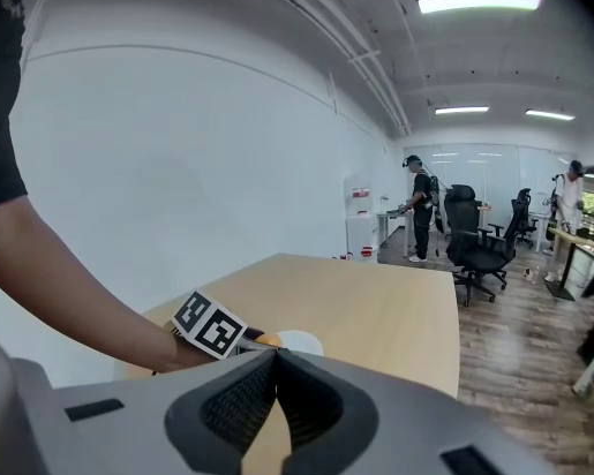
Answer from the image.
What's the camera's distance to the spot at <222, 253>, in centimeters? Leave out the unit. 84.8
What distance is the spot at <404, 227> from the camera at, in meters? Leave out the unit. 4.313
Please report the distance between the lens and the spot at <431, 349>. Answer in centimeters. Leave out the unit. 28.3
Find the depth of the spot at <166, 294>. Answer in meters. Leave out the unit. 0.624
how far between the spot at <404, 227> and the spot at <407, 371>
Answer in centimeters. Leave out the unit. 486.7
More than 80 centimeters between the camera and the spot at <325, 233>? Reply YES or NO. YES
